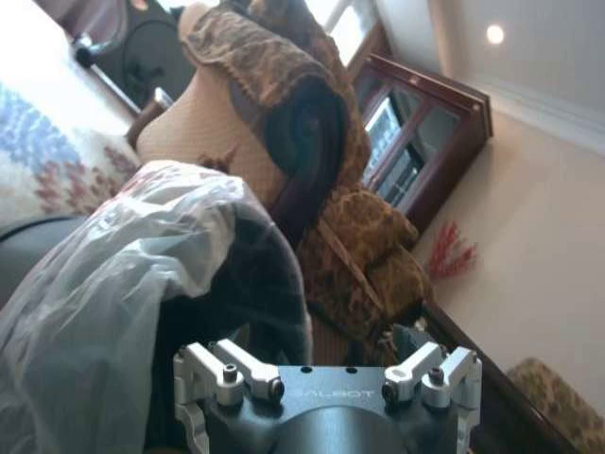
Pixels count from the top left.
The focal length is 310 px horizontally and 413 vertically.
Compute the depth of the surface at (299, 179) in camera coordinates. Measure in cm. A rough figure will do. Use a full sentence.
Relative to the camera, the surface at (299, 179) sits at a depth of 82cm.
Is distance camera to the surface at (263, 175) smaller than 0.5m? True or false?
False
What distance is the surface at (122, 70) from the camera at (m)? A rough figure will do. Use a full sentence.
Relative to the camera, the surface at (122, 70) sits at a depth of 1.96m.
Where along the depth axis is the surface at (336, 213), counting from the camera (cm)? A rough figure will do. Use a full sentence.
In this image, the depth of the surface at (336, 213) is roughly 148cm.
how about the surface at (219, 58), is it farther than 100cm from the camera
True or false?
False
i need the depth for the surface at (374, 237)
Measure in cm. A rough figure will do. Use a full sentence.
The range from the camera to the surface at (374, 237) is 141cm.
